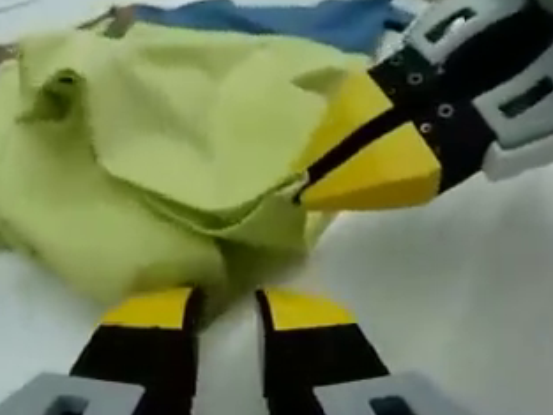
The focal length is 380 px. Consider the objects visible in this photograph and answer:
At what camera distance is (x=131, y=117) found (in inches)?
5.20

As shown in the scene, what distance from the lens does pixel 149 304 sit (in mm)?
101

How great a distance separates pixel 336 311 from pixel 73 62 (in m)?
0.118

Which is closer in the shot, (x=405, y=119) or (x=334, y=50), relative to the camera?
(x=405, y=119)

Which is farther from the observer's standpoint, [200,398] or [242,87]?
[242,87]

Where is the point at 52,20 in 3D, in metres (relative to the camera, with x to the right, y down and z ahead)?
(-0.204, -0.165, 0.266)

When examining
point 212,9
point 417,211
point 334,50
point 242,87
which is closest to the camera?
point 417,211

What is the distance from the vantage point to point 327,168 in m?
0.129

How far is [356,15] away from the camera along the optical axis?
340 millimetres

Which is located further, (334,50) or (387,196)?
(334,50)

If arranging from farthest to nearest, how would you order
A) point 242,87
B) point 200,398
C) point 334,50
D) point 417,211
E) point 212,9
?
1. point 212,9
2. point 334,50
3. point 242,87
4. point 417,211
5. point 200,398

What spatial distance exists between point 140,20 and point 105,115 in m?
0.199

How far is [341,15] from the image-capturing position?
333 mm

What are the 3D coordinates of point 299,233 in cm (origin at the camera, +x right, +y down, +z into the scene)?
(0.9, 1.0, 14.4)

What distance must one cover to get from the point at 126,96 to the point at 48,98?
4.0 cm

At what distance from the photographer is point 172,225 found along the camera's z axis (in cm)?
12.1

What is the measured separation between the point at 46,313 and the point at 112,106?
0.267 feet

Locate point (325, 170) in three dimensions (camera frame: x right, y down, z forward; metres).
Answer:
(0.017, -0.012, 0.129)

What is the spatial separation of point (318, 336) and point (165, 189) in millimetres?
71

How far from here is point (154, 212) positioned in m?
0.122

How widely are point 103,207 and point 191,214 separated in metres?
0.032

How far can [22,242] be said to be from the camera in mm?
122

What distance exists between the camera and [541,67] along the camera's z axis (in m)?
0.105
